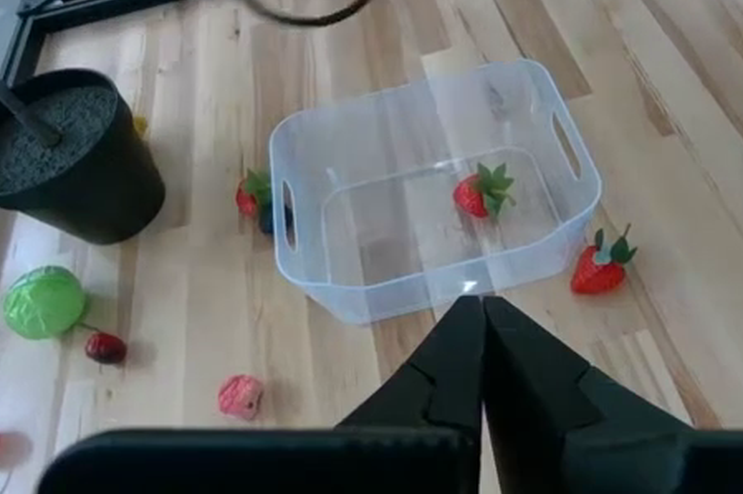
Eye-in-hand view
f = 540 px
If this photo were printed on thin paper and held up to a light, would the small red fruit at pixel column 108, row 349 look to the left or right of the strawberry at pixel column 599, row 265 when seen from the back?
right
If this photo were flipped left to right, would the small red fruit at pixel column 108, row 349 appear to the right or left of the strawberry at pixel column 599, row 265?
right
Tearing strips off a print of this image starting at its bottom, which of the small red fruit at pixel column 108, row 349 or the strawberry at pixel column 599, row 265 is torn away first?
the small red fruit
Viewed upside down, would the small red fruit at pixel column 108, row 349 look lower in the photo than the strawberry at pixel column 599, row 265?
no
